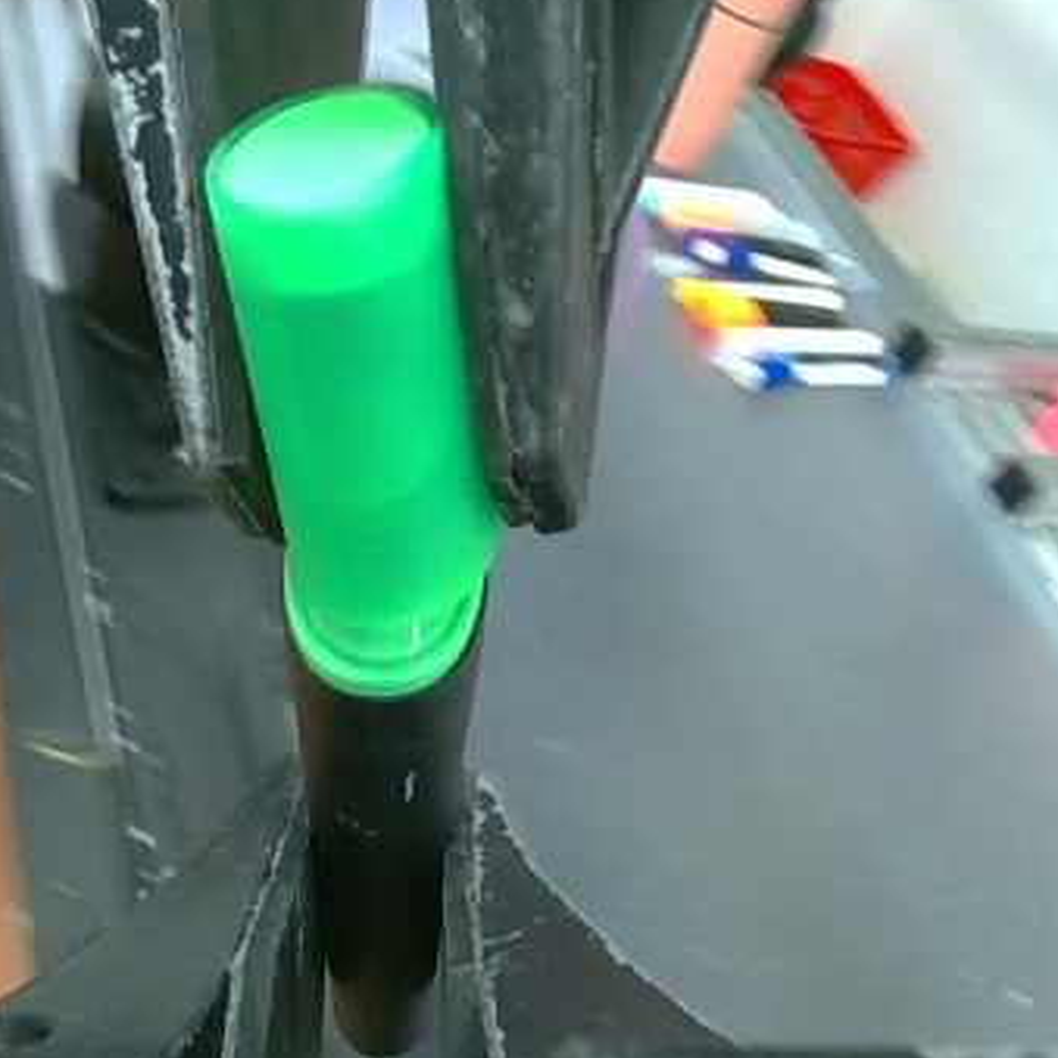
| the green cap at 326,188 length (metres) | 0.046 |
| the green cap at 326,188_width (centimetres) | 1.5 |
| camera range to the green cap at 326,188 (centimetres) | 7.5 |
